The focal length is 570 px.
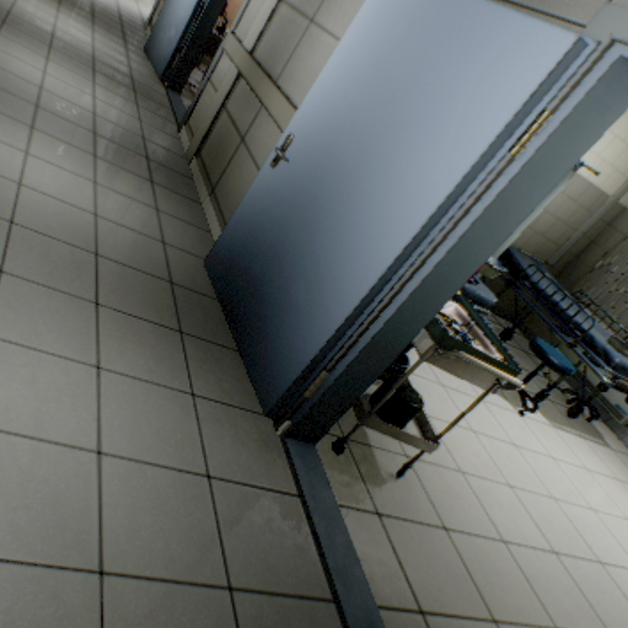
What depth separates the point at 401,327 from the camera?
105 inches

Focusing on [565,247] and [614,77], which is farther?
[565,247]

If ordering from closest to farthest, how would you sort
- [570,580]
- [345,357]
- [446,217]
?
[446,217], [345,357], [570,580]

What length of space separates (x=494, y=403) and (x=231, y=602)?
12.5ft

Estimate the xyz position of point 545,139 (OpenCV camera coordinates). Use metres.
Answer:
(0.81, -0.63, 2.28)

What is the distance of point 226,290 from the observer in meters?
3.57

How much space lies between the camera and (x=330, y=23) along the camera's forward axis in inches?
159

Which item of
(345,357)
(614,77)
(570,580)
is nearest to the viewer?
(614,77)

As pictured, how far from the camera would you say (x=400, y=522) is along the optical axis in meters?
3.00

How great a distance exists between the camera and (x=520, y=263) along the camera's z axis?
6.55m

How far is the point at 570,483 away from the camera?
487 centimetres

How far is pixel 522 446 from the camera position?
489 centimetres

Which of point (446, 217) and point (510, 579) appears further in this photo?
point (510, 579)

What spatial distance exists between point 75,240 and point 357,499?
2.14 meters

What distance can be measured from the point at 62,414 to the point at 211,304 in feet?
5.17

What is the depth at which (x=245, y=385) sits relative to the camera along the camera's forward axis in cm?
310

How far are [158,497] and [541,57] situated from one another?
217 centimetres

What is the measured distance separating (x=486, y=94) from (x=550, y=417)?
428 cm

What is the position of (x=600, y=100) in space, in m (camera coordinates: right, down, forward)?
(0.98, -0.75, 2.26)

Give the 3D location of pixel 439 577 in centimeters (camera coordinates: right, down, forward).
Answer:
(58, 128, 285)

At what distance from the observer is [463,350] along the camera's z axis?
9.32 feet

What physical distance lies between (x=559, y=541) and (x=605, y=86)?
2897mm

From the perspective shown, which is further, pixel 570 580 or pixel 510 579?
pixel 570 580
